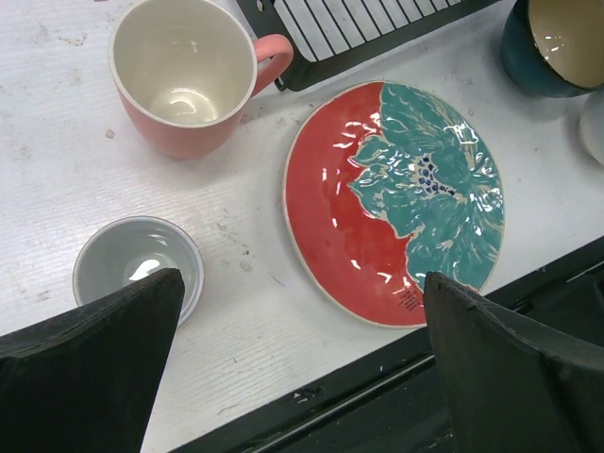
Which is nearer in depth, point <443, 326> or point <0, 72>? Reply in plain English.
In the depth comparison of point <443, 326> and point <0, 72>, the closer one is point <443, 326>.
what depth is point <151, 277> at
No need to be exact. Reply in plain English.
In camera coordinates, point <151, 277> has a depth of 13 cm.
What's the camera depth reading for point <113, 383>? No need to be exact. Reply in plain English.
The range from the camera to point <113, 383> is 10 cm.
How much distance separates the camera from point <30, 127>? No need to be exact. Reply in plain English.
Point <30, 127> has a depth from the camera of 30 cm.
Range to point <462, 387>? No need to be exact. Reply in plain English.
Measured from the camera, point <462, 387> is 11 cm away.
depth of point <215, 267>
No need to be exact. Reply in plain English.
Looking through the camera, point <215, 267> is about 33 cm away.
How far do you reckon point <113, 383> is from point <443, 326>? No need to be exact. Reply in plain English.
The real-world distance between point <113, 383> and point <443, 326> is approximately 9 cm.
